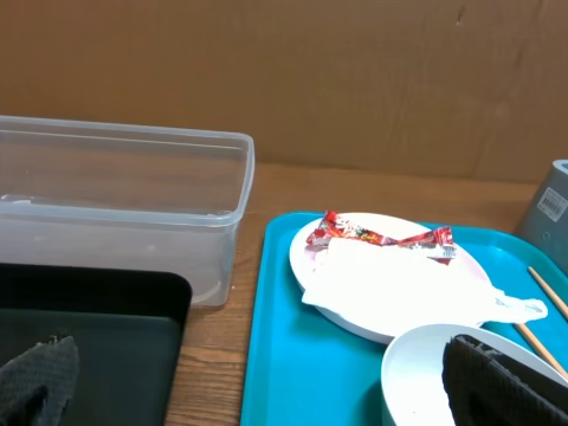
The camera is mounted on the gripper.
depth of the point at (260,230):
45 cm
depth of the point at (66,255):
29 cm
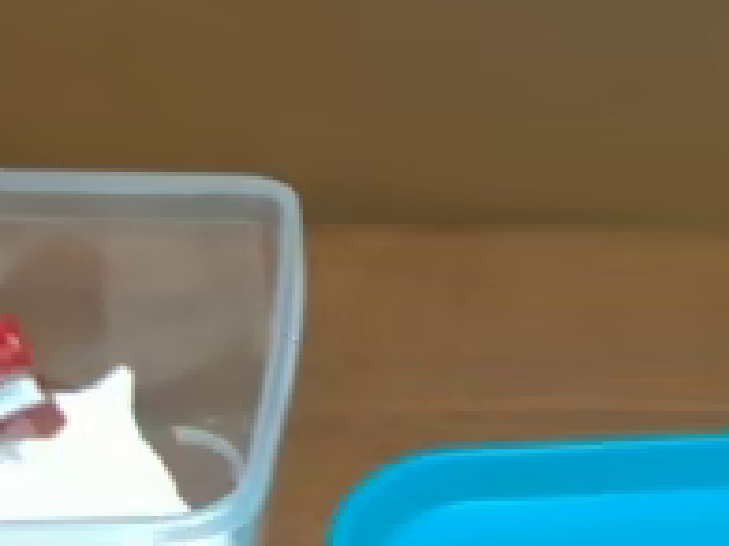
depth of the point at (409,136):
61 cm
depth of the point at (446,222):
63 cm
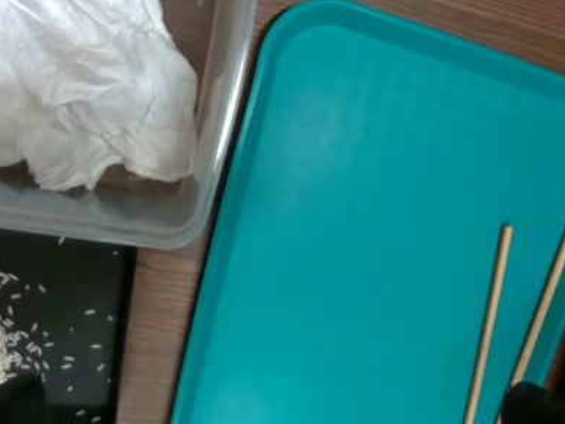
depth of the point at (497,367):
40 cm
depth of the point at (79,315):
33 cm
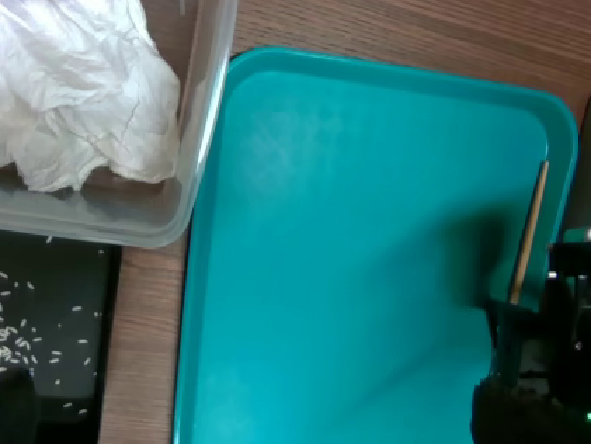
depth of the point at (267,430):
38 cm
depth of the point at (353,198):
36 cm
